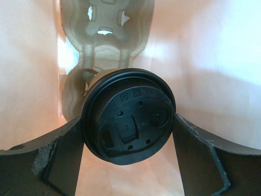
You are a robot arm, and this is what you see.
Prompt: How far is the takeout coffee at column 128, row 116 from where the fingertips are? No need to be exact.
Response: ~4 cm

